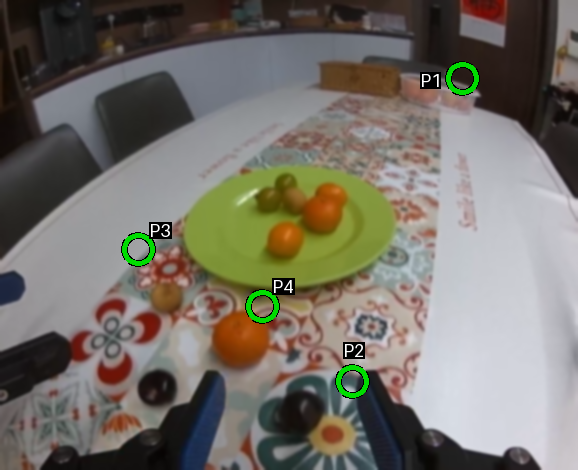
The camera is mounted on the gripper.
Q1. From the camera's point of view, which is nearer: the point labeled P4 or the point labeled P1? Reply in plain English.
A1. Should be the point labeled P4.

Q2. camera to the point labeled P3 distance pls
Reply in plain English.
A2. The depth is 13.0 inches.

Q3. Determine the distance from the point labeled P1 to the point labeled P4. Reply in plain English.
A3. Just about 93.1 inches.

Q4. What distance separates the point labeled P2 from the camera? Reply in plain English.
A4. About 7.6 inches from the camera.

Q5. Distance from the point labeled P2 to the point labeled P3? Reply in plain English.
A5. Best guess: 10.7 inches.

